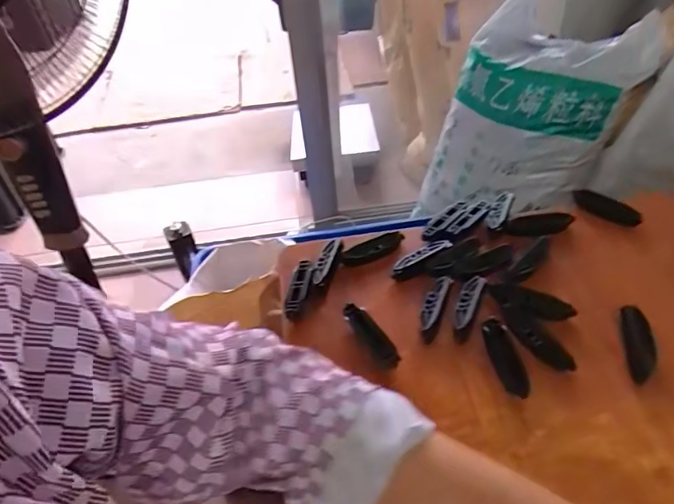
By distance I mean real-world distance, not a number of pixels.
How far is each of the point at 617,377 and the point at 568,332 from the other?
0.05m

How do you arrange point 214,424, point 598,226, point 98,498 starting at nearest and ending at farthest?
point 98,498 < point 214,424 < point 598,226

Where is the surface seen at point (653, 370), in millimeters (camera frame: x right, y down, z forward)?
(268, 100, 405)

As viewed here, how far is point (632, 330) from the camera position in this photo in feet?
1.42

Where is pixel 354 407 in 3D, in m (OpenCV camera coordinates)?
(0.010, 0.090, 0.278)

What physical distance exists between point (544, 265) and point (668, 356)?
132 millimetres

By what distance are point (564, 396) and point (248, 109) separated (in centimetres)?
195.2

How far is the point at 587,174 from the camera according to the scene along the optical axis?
1.02 metres

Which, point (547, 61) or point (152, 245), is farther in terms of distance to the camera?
point (152, 245)

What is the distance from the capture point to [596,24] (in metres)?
1.26

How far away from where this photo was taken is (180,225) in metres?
1.15

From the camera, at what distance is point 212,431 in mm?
269

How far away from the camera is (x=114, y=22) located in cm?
84.6

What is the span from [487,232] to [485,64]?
0.56 m

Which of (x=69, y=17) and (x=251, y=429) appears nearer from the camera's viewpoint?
(x=251, y=429)

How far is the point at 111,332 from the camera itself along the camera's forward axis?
9.11 inches

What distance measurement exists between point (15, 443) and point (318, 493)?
16.4cm

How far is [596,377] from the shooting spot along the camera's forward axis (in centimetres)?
41.3

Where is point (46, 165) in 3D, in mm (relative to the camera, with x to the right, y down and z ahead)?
(-420, -125, 693)

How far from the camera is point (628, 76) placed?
36.48 inches

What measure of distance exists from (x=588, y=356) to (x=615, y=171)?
2.293 feet

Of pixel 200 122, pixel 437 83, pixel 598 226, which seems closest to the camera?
pixel 598 226

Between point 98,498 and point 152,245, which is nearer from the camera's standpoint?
point 98,498
